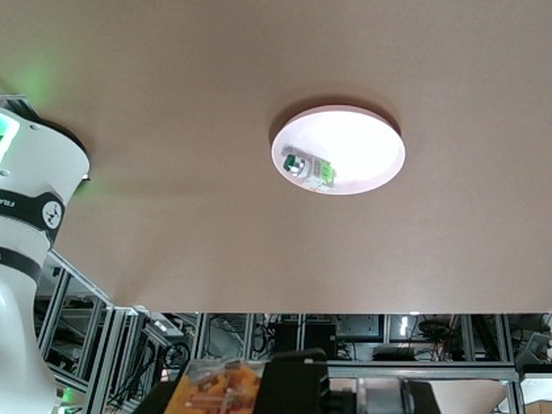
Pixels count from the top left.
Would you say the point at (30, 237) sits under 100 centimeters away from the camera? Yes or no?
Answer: Yes
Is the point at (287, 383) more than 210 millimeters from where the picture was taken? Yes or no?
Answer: No
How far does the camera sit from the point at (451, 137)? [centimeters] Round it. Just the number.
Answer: 67
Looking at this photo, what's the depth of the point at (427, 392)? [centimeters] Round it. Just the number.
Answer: 14
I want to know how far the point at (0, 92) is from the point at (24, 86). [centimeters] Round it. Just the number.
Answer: 4
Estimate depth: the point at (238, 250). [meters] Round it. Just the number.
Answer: 1.00
